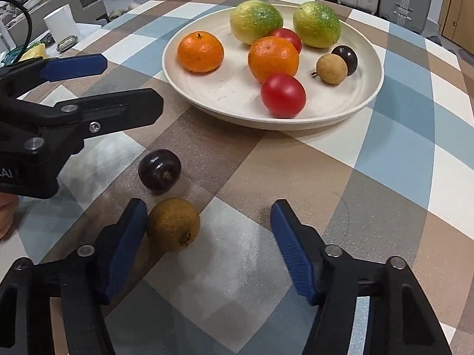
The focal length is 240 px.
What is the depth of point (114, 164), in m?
0.18
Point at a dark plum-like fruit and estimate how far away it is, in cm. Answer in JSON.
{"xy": [161, 167], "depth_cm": 14.6}
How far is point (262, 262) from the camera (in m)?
0.12
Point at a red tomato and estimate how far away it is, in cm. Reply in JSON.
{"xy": [283, 95], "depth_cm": 15.8}
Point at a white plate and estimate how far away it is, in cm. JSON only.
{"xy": [227, 94], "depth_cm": 20.4}
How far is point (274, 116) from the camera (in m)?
0.18
